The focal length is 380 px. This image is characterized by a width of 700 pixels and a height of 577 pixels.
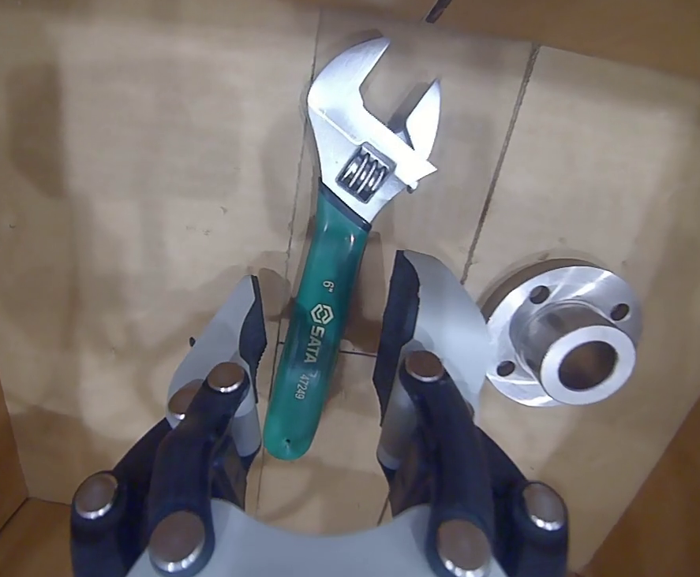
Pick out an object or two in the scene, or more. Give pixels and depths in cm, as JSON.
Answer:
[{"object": "round metal flange", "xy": [561, 341], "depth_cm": 12.3}, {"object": "green-handled adjustable wrench", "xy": [332, 254], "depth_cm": 12.6}]

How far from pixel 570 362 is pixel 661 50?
9.7 cm

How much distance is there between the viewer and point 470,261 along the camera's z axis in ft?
0.45

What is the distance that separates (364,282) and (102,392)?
0.386ft

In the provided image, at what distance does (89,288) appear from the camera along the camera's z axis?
0.438 feet

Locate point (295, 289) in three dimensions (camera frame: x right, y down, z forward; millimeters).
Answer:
(-21, 0, 139)

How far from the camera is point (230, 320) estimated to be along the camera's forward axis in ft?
0.34

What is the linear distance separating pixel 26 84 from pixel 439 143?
13.5cm

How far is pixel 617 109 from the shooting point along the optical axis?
12.2 cm

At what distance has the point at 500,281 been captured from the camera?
13.9 centimetres

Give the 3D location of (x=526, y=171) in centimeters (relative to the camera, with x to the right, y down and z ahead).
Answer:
(5.8, -3.9, 12.7)

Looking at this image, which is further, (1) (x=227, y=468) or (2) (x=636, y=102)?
(2) (x=636, y=102)

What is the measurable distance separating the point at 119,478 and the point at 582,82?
0.537 ft

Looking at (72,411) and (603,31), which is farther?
(72,411)

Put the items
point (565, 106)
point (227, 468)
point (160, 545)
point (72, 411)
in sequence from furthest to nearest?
1. point (72, 411)
2. point (565, 106)
3. point (227, 468)
4. point (160, 545)

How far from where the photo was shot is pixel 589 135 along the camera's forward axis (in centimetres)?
12.4

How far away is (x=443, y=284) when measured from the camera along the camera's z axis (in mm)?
105

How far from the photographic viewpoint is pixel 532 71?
0.383ft
